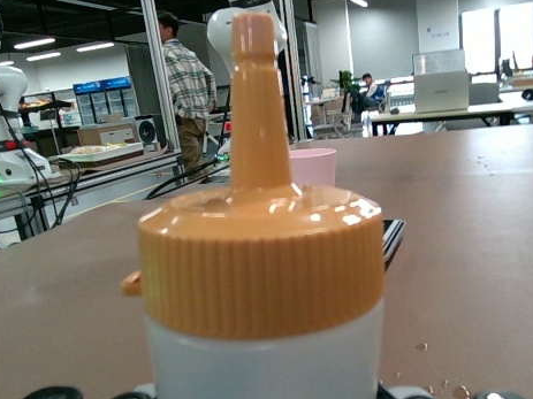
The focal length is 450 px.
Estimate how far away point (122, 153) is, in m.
1.907
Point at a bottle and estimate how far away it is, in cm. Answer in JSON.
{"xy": [261, 278], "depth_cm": 8.2}
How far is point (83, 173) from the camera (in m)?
1.636
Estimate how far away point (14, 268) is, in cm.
61.2
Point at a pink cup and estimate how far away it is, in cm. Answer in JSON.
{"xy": [312, 163], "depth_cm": 51.0}
